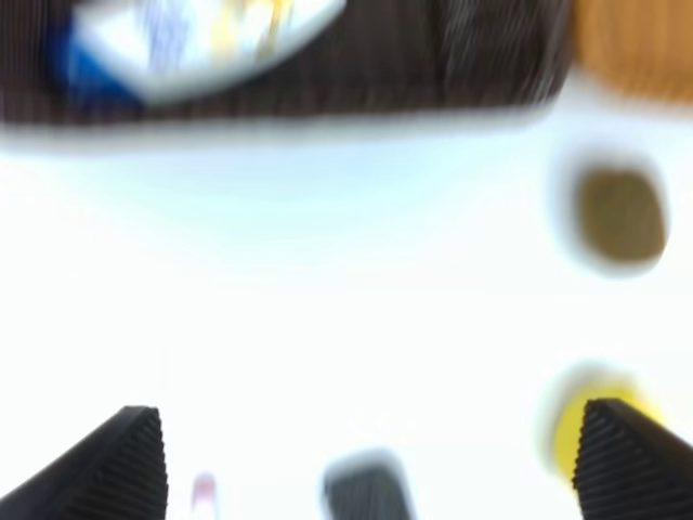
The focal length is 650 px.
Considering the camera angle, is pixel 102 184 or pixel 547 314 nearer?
pixel 102 184

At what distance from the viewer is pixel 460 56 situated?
39.7 cm

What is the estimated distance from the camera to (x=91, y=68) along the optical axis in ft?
1.12

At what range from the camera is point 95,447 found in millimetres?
101

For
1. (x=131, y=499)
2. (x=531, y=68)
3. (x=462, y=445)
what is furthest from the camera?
(x=462, y=445)

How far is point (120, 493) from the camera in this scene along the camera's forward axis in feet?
0.34

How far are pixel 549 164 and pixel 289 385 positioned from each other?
0.732ft

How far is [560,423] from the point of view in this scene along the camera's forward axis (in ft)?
1.46

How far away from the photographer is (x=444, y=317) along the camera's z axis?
16.53 inches

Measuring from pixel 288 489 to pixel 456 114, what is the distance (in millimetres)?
239

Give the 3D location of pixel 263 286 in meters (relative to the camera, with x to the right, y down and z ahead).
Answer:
(-0.052, 0.014, 0.388)

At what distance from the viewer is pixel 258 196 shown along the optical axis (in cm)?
38.6

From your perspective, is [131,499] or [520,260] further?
[520,260]

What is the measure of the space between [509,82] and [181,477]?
0.940 ft

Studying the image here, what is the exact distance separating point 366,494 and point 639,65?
0.32 meters

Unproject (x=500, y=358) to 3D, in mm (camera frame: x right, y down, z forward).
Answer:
(98, 63, 432)

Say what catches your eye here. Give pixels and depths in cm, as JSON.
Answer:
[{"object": "white bottle", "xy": [195, 33], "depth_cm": 34.4}]

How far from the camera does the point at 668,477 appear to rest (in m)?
0.09
